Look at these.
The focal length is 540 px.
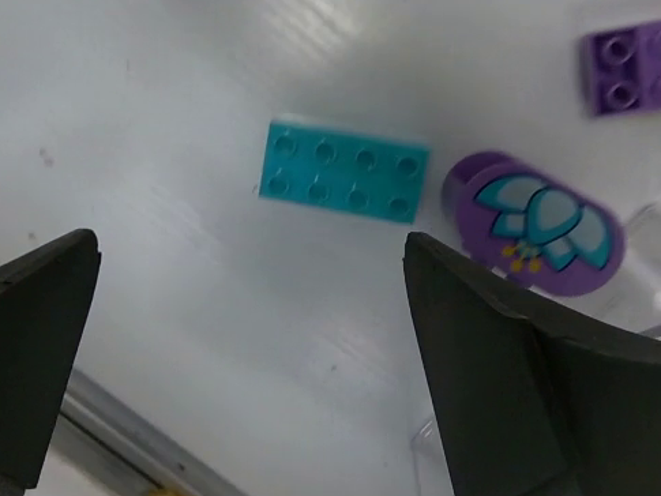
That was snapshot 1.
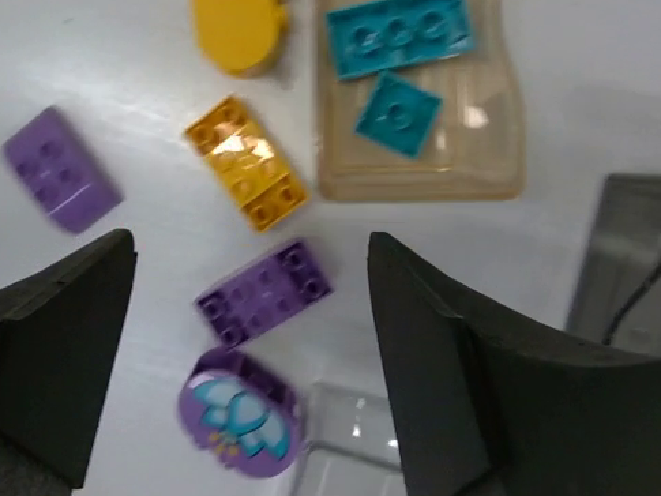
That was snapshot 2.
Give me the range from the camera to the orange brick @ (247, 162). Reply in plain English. In camera coordinates, the orange brick @ (247, 162) has a depth of 25.8 cm.
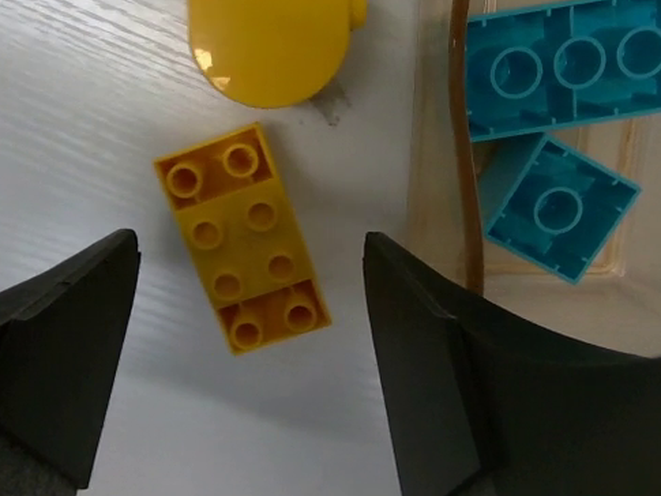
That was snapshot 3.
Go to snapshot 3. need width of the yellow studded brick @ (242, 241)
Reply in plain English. The true width of the yellow studded brick @ (242, 241) is 3.1 cm.
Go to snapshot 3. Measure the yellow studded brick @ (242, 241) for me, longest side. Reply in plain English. Physically, the yellow studded brick @ (242, 241) is about 6.1 cm in length.
